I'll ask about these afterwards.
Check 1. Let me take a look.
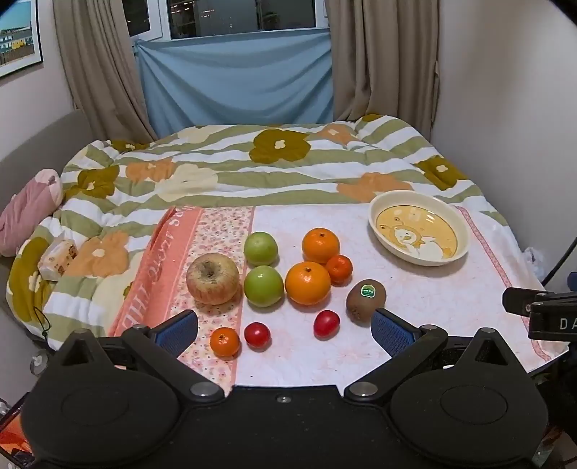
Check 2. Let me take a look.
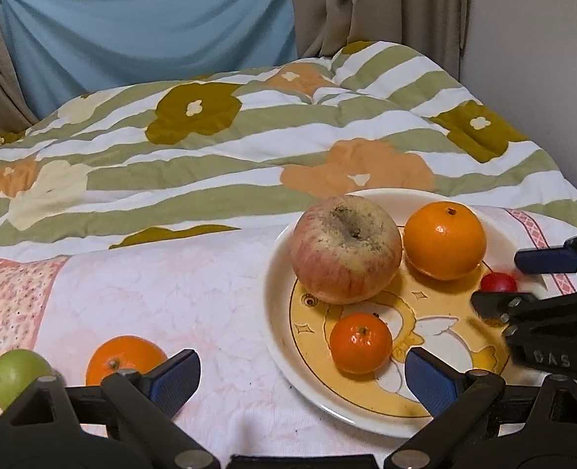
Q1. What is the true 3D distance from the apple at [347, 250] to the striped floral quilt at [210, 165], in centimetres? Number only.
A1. 57.0

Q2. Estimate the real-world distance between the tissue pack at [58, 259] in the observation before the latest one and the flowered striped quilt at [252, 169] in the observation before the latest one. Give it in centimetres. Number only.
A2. 76.9

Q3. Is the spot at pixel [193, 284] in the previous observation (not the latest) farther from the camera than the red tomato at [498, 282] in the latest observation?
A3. yes

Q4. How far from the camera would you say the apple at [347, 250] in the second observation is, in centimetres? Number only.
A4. 20.9

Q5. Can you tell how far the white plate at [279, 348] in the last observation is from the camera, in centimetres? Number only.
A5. 20.2

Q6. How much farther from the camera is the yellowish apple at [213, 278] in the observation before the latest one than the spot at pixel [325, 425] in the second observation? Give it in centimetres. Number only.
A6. 14.2

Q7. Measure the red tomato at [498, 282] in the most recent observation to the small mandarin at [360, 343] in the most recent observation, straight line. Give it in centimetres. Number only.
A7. 10.9

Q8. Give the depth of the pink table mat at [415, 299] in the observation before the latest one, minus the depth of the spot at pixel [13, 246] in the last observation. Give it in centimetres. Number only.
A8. -29.4

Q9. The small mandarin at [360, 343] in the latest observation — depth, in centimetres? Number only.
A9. 19.6

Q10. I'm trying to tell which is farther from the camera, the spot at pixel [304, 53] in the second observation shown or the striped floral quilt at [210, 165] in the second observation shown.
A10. spot at pixel [304, 53] in the second observation shown

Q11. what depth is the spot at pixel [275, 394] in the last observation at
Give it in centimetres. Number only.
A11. 21.2

